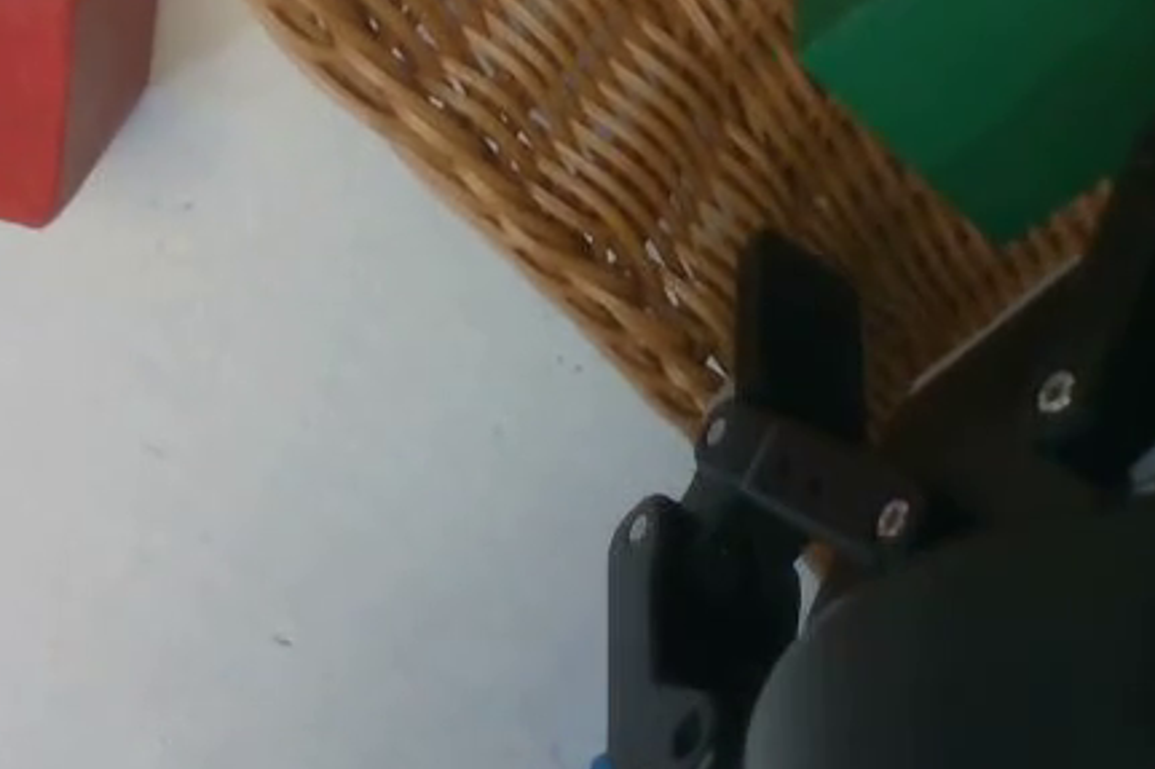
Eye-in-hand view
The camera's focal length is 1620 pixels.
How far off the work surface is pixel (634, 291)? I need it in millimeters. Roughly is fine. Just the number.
56
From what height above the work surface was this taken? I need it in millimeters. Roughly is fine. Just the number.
284
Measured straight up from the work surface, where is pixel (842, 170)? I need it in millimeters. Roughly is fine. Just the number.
15
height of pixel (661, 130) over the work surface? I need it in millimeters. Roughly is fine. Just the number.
31
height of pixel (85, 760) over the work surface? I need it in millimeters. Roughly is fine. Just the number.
0
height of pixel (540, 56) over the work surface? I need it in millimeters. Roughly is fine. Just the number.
35
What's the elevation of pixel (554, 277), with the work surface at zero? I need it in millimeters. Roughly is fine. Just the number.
60
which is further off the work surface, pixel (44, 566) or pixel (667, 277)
pixel (667, 277)
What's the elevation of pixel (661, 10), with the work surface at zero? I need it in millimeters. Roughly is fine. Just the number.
16
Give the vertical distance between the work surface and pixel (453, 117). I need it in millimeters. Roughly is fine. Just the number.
55
